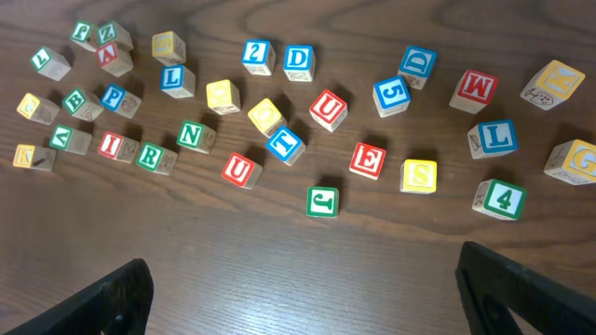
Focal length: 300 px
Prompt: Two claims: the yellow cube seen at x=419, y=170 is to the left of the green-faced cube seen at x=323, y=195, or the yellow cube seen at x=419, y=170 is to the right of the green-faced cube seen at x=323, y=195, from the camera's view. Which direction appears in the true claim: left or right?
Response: right

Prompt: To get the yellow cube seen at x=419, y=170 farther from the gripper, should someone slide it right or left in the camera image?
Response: right

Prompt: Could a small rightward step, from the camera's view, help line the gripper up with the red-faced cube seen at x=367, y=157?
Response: yes

